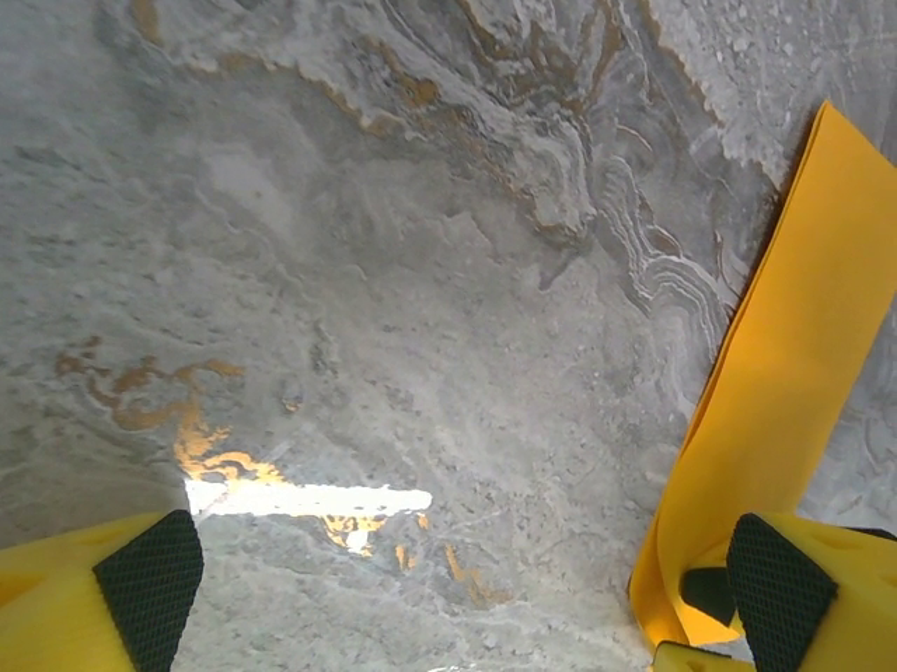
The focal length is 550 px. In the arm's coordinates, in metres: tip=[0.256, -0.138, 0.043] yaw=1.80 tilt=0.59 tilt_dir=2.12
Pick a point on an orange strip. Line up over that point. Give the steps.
Orange strip: at (779, 363)
Where the gripper would land: (382, 464)
Offset right in the image ≈ 0.157 m
Offset up in the image ≈ -0.005 m (measured in the arm's xy plane; from this camera angle, the point appears above the landing spot)
Image right, in the arm's axes = (cos(yaw), sin(yaw)) = (cos(1.80), sin(1.80)) = (-0.227, 0.974)
Image up, in the arm's axes = (-sin(yaw), cos(yaw)) = (-0.974, -0.227)
Move = offset right · image right + offset up · image up = 0.157 · (-0.227, 0.974) + (-0.005) · (-0.974, -0.227) = (-0.031, 0.154) m
New position = tip + move = (0.256, -0.138) + (-0.031, 0.154) = (0.225, 0.016) m
Distance to move = √((-0.031)² + 0.154²) = 0.157 m
Lined up to begin with (within 0.02 m)? 0.157 ≥ 0.02, so no
